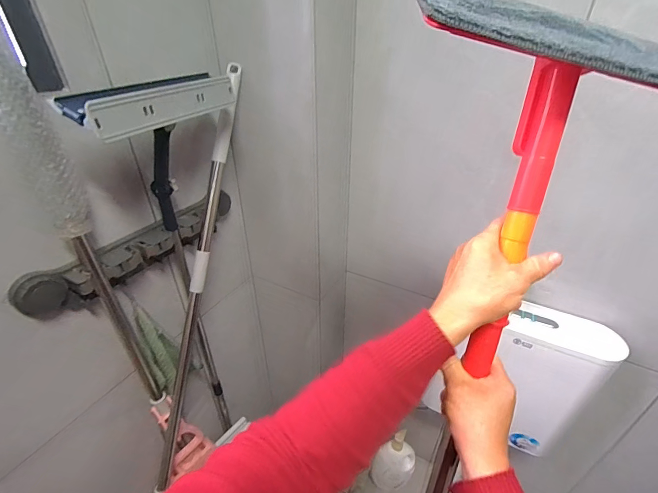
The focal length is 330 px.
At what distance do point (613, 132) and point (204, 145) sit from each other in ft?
2.60

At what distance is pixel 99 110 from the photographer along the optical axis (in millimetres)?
426

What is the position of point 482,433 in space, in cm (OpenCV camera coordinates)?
(14.2, 17.3, 30.0)

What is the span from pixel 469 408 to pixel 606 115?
0.58m

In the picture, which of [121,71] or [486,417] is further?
[121,71]

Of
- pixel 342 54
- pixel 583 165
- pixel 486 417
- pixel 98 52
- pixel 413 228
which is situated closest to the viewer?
pixel 486 417

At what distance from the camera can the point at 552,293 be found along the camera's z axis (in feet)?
2.38

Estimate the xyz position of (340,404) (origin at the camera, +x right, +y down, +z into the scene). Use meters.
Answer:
(0.010, 0.138, 0.285)

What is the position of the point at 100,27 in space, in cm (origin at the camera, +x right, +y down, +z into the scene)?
(-36.7, -35.2, 55.3)

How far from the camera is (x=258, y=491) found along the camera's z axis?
232 millimetres

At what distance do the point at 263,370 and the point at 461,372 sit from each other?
0.95 m

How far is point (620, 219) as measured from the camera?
0.62m

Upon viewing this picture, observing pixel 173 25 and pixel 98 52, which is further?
pixel 173 25

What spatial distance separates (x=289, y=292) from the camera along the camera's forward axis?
1055 millimetres

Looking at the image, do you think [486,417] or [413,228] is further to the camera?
[413,228]

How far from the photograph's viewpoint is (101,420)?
0.71 meters

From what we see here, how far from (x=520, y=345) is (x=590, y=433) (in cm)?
49.0

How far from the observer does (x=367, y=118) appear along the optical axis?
803mm

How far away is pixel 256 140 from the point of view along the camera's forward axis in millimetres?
862

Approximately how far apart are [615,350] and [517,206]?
2.034 feet

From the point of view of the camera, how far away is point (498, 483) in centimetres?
27.9

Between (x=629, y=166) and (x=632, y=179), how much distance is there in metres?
0.03

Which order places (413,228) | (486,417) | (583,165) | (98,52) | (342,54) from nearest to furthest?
(486,417), (98,52), (583,165), (342,54), (413,228)
